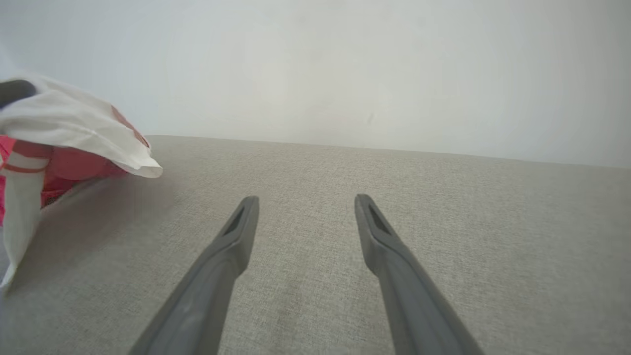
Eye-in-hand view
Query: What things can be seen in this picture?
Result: Gripper fingers, grey surface, pale wall, red and white item
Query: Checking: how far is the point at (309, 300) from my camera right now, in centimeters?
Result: Somewhere near 15.7 cm.
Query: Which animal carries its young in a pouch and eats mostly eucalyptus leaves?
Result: The koala carries its young in a pouch and eats mostly eucalyptus leaves.
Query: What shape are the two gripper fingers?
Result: Long and tapered
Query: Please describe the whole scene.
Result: Two dark grey gripper fingers reach over a mostly empty, grey textured surface with a plain pale wall behind it. At the left edge there is a crumpled red and white item, only partly in view.
